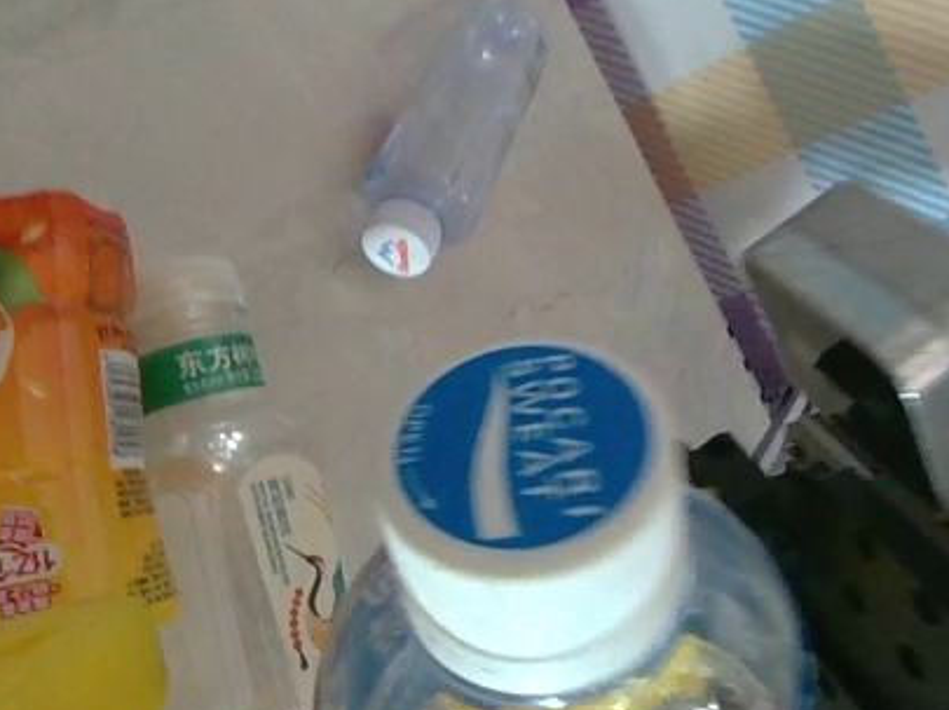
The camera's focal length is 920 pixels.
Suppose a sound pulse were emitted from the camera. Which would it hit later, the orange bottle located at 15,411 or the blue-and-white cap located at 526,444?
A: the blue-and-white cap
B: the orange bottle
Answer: B
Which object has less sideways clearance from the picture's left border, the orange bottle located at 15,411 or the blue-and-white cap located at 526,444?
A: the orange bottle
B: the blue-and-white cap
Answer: A
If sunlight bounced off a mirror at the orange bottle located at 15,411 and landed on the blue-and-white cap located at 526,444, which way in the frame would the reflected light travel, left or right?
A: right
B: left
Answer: A
